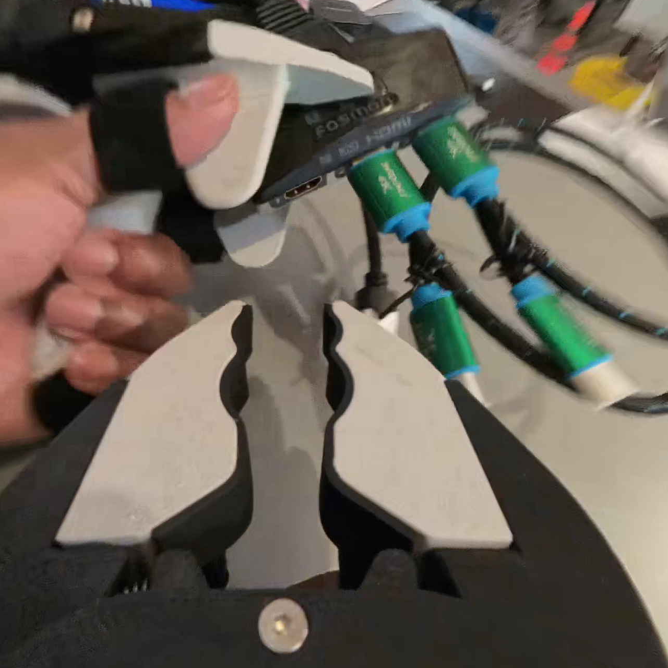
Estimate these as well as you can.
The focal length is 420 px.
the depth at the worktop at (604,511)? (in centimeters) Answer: Somewhere near 21.0cm.
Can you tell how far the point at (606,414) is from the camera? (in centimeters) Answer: About 24.6cm from the camera.
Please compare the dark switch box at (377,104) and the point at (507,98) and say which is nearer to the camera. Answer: I'd say the dark switch box at (377,104).
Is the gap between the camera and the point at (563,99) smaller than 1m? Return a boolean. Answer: true
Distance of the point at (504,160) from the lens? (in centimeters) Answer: 39.4cm or so.
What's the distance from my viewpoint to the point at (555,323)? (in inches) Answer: The depth is 5.3in.
